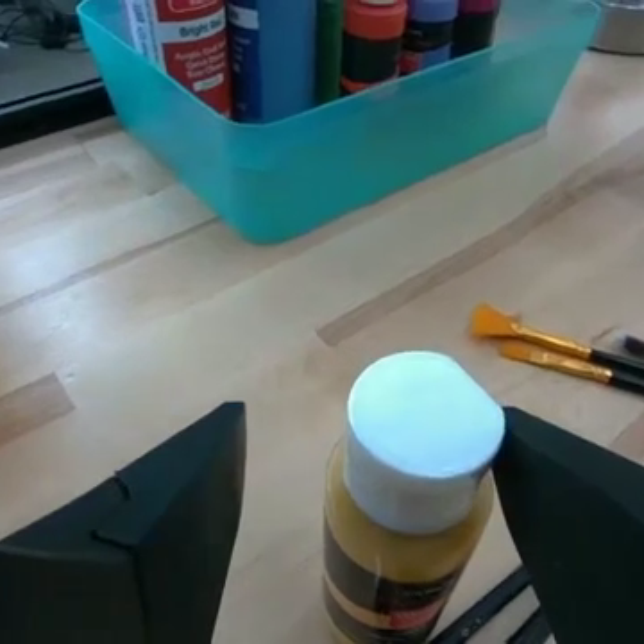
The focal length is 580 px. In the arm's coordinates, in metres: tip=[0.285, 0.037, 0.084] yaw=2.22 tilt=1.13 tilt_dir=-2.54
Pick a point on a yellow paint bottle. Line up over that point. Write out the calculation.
Yellow paint bottle: at (408, 503)
Going straight down, the gripper lands at: (369, 428)
Gap right in the image ≈ 0.007 m
Gap up in the image ≈ -0.012 m
Image right, in the arm's axes = (cos(yaw), sin(yaw)) = (cos(2.22), sin(2.22)) = (-0.605, 0.797)
Image up, in the arm's axes = (-sin(yaw), cos(yaw)) = (-0.797, -0.605)
Move = gap right × image right + gap up × image up = 0.007 × (-0.605, 0.797) + (-0.012) × (-0.797, -0.605) = (0.005, 0.013) m
Target = tip + move = (0.285, 0.037) + (0.005, 0.013) = (0.290, 0.050) m
Distance to move = √(0.005² + 0.013²) = 0.014 m
Lined up before the move (within 0.02 m)? 0.014 < 0.02, so yes
